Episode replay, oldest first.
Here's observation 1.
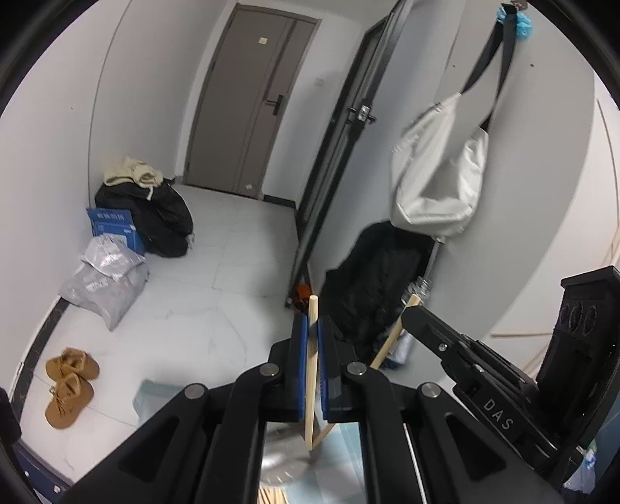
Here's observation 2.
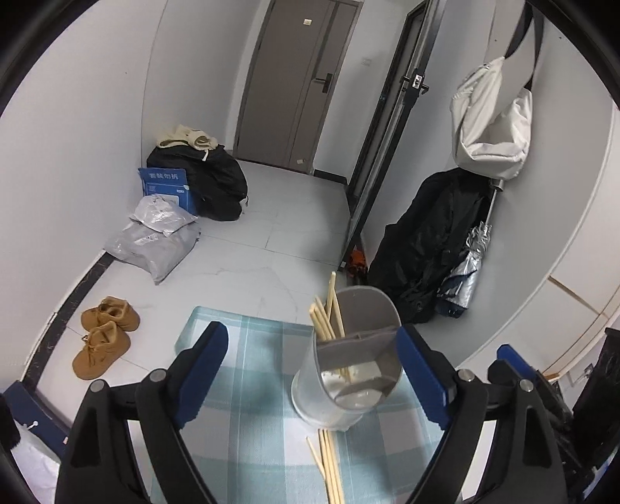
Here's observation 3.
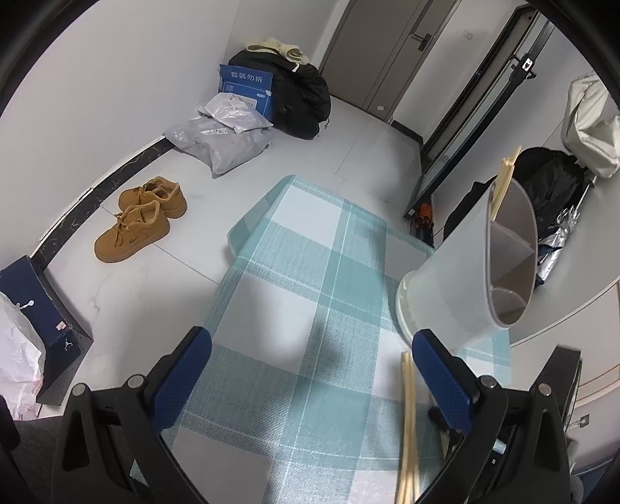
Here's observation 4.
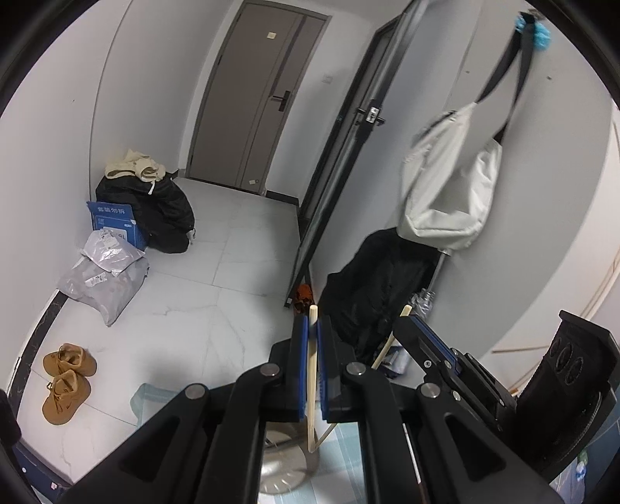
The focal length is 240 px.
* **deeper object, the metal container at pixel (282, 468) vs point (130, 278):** point (130, 278)
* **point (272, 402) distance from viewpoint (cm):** 6
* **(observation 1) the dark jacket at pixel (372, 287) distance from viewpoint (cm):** 48
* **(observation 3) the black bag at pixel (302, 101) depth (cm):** 98
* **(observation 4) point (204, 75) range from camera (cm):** 152
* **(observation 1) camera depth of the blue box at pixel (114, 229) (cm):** 88
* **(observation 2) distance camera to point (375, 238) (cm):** 122
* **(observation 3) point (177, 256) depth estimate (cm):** 63
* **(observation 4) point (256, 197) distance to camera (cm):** 229
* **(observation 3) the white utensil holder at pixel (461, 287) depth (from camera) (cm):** 16
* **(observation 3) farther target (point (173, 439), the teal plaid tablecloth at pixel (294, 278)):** teal plaid tablecloth at pixel (294, 278)
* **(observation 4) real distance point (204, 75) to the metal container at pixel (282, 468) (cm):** 257
